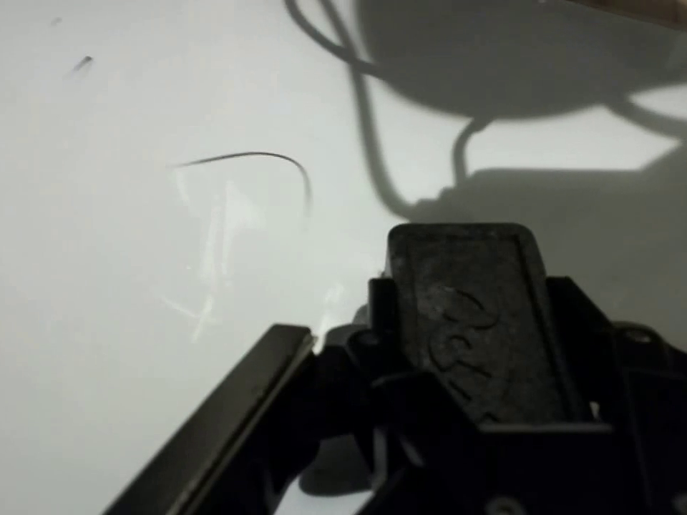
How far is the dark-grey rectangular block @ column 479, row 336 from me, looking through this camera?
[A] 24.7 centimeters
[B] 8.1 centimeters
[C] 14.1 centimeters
C
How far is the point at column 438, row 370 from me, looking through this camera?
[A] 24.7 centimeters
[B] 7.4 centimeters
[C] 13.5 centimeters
C
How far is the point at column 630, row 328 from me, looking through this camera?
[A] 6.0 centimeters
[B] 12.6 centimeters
B
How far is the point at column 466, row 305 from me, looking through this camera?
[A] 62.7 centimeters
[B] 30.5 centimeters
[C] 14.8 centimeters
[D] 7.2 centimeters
C
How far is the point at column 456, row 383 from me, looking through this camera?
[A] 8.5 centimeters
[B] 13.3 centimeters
B
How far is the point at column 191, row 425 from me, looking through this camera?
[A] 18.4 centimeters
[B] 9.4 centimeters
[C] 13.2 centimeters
B
